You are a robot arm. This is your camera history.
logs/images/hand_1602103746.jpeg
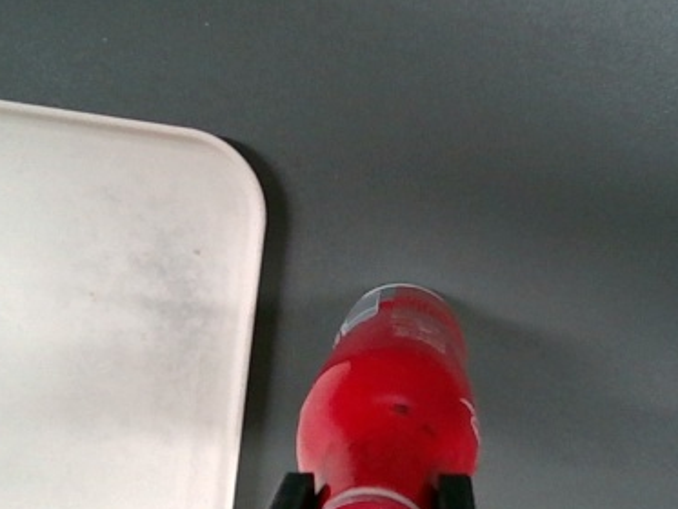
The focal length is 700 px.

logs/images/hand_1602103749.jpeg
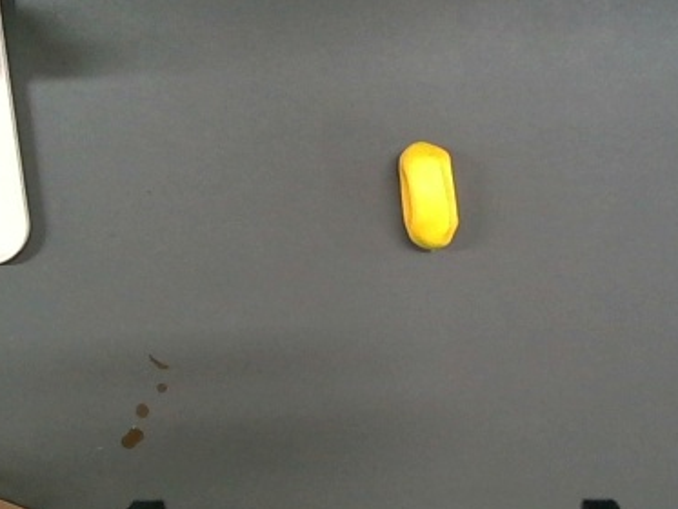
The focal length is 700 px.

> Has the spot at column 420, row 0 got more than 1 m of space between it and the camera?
No.
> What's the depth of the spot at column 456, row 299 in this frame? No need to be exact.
0.58 m.
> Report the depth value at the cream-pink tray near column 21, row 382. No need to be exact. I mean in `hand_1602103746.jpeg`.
0.32 m.
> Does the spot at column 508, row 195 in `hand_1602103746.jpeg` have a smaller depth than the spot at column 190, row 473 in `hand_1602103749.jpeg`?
Yes.
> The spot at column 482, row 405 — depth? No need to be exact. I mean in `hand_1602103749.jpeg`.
0.59 m.
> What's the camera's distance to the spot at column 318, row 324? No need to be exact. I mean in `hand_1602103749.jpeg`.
0.59 m.
